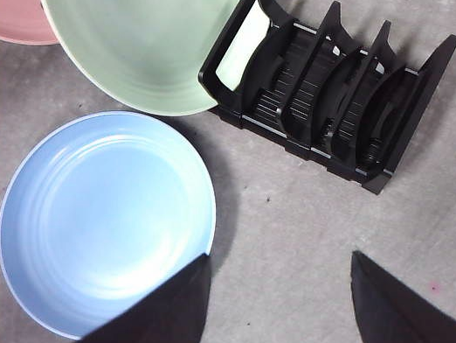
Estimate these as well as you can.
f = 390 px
**Question:** My fingers need to get to the pink plate at (20, 21). Left or right, up or down, forward or back, by how much each in millimetres?
**Answer:** left by 237 mm, up by 69 mm, forward by 282 mm

**Question:** My fingers need to get to the pale green plate at (138, 25). Left or right, up or down, forward or back, by how much each in millimetres?
**Answer:** left by 114 mm, up by 66 mm, forward by 239 mm

**Question:** Looking at this frame, how far are the fingertips from the blue plate at (107, 212) in millimetres?
**Answer:** 292 mm

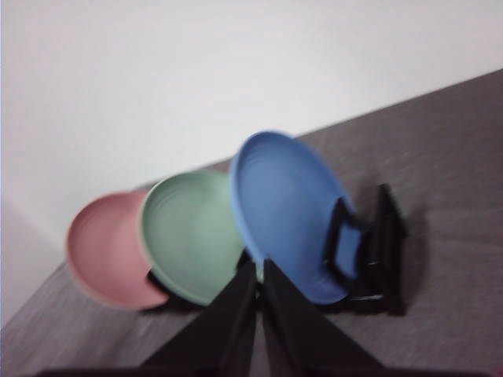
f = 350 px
**Question:** Looking at this frame, how far are the fingertips from the green plate at (192, 243) in millimetres?
**Answer:** 365 mm

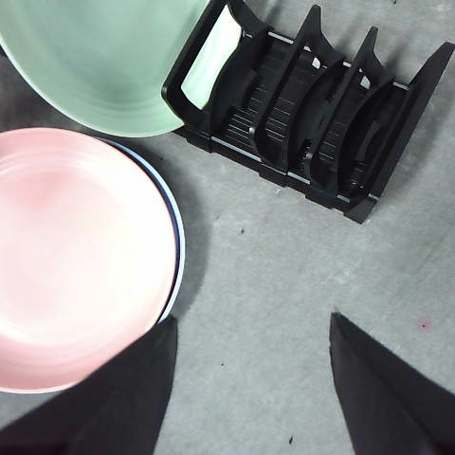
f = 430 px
**Question:** Looking at this frame, how far are the fingertips from the pink plate at (59, 245) in millimetres?
**Answer:** 296 mm

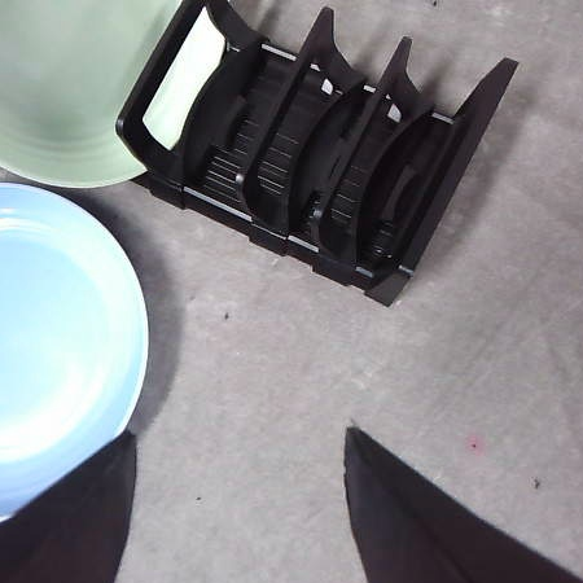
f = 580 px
**Question:** Looking at this frame, how far are the fingertips from the pale green plate at (29, 78) in millimetres?
**Answer:** 270 mm

